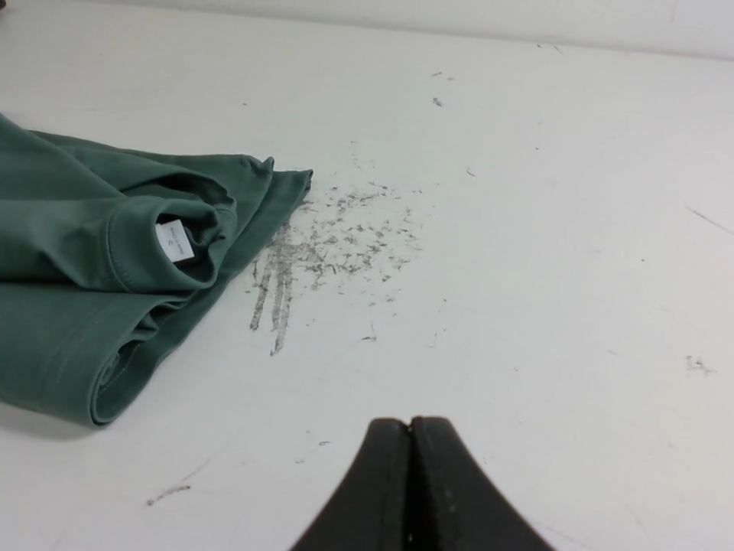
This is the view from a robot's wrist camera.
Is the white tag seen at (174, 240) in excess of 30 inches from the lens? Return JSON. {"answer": false}
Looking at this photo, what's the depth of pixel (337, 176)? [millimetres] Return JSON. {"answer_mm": 492}
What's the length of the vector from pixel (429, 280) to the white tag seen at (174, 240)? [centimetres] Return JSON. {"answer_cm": 14}
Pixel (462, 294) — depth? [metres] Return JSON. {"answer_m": 0.38}
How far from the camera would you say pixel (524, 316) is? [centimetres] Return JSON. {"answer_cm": 37}
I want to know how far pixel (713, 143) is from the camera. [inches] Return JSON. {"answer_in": 22}
